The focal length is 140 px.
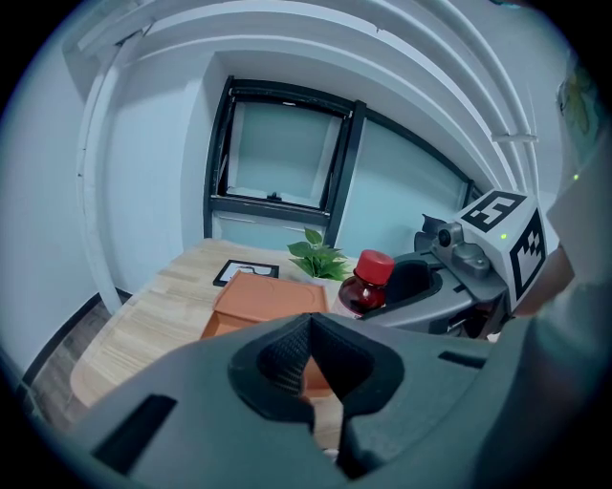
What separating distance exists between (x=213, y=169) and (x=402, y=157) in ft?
4.89

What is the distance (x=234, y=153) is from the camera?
0.94 metres

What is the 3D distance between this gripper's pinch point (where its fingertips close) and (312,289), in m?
0.27

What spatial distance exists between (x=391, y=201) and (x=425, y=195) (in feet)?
1.47

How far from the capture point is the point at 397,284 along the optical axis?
150 millimetres

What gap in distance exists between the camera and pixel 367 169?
1.02 m

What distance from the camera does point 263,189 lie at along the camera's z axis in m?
1.12

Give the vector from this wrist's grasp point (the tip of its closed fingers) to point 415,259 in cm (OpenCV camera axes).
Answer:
(11.2, -3.7, 2.9)

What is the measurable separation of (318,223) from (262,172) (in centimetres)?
61.1

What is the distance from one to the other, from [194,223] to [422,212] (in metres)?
1.96

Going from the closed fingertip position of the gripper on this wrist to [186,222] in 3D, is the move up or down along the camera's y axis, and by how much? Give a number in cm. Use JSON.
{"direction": "up", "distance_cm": 18.4}

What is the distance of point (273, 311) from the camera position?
0.28 metres

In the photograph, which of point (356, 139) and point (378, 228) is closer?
point (356, 139)

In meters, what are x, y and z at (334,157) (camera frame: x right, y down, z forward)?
(0.203, -0.677, 1.009)

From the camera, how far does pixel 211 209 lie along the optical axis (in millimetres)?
923

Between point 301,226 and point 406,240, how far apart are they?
3.612 ft

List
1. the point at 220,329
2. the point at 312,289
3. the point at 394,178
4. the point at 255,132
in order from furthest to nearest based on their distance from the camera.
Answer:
the point at 394,178, the point at 255,132, the point at 312,289, the point at 220,329

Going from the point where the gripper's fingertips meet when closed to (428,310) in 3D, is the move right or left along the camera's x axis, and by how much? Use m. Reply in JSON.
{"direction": "right", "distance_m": 0.078}

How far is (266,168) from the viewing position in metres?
1.04

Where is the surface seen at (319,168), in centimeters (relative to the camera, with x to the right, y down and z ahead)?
(9.7, -61.3, 108.4)

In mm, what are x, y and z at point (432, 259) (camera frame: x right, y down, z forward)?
(134, 16, 127)

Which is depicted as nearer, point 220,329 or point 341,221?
point 220,329

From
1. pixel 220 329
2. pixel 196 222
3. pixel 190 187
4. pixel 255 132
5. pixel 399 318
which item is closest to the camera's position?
pixel 399 318

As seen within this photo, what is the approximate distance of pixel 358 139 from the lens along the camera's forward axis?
0.85m

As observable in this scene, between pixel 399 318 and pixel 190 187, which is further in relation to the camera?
pixel 190 187

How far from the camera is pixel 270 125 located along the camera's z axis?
88.8cm

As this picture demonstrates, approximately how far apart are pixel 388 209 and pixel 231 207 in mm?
1280
